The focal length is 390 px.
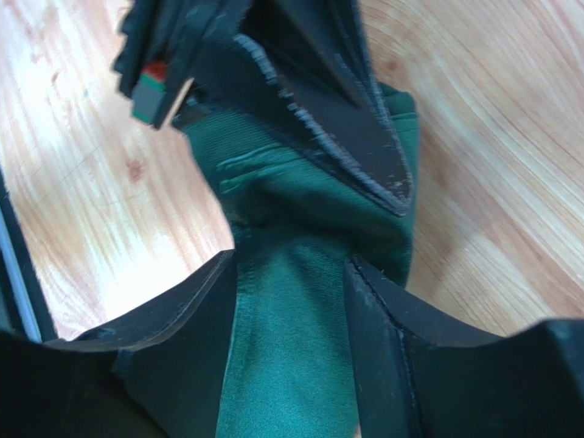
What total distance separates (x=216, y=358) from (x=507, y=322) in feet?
0.414

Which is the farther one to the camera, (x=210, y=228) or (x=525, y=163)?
(x=210, y=228)

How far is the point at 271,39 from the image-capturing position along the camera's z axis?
0.114 metres

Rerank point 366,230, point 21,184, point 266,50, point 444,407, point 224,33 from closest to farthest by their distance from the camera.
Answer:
point 444,407 < point 224,33 < point 266,50 < point 366,230 < point 21,184

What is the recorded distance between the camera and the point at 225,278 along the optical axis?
0.129 metres

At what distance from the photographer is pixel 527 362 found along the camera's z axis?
0.038m

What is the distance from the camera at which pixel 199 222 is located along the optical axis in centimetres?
23.9

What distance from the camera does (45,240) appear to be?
29.3cm

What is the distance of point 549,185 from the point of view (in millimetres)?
169

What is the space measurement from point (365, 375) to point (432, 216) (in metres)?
0.104

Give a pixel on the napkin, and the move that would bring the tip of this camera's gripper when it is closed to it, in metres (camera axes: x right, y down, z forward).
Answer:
(288, 365), offset (0.000, 0.053, 0.037)

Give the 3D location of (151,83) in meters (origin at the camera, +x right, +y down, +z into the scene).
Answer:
(-0.042, -0.041, 0.117)

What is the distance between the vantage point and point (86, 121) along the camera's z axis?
0.295 metres

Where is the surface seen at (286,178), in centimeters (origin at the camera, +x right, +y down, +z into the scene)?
(-0.2, -1.5, 14.6)

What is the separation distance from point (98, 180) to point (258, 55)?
0.746 ft

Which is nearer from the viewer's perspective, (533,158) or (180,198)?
(533,158)

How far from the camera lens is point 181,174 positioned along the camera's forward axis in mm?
250

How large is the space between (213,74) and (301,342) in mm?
128
